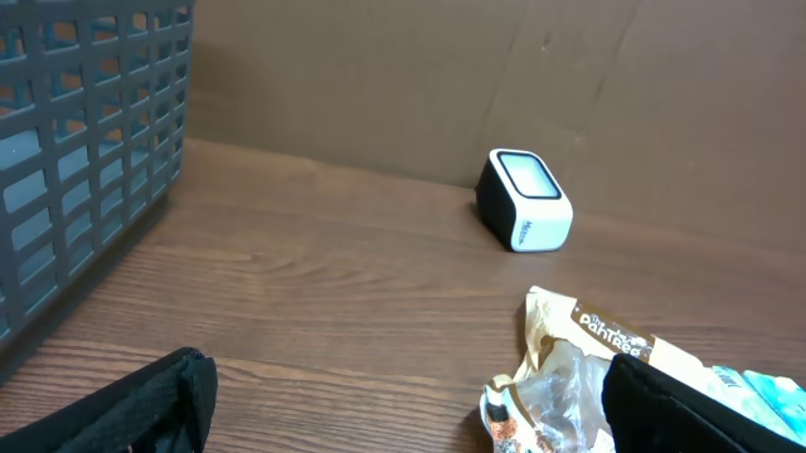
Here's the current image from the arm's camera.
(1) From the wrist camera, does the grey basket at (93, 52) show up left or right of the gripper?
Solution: left
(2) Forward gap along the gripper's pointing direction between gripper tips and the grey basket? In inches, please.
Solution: 6.7 inches
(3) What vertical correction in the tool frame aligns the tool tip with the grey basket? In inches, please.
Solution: 2.4 inches up
